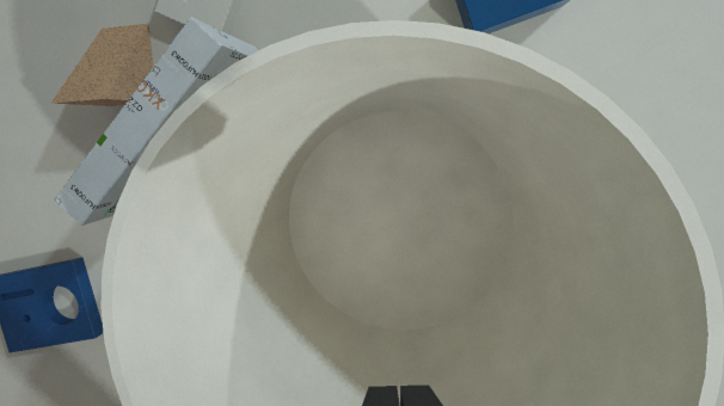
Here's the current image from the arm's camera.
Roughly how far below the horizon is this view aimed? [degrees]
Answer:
77
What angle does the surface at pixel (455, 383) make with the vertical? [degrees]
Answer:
9
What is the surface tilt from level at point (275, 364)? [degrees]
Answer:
83
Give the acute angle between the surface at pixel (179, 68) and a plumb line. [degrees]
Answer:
90
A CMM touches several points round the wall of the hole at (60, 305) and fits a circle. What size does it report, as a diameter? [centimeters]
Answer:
3.6
